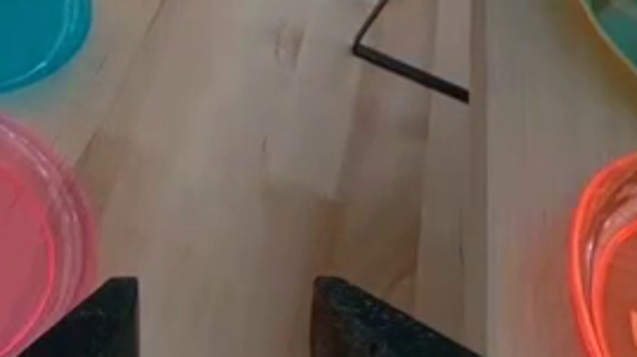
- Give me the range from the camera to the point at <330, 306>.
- 9.9 centimetres
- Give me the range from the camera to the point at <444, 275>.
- 42.9 centimetres
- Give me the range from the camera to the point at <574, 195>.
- 26.8 centimetres
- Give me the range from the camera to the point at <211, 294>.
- 35.8 centimetres
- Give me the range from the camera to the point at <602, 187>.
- 25.8 centimetres
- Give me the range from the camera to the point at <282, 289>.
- 37.8 centimetres
